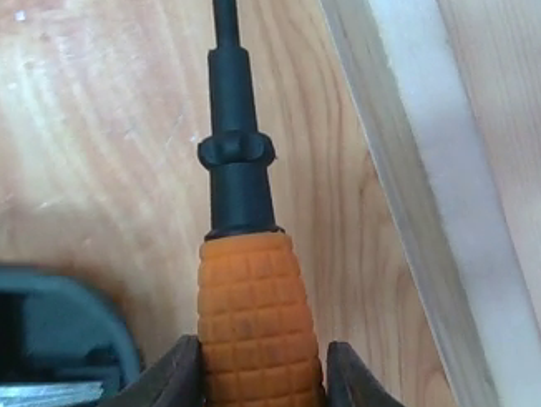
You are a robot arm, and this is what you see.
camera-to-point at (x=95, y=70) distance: 7.7 inches
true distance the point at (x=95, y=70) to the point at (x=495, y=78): 4.8 inches
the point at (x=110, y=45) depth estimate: 7.7 inches
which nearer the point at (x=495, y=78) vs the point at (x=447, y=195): The point at (x=447, y=195)
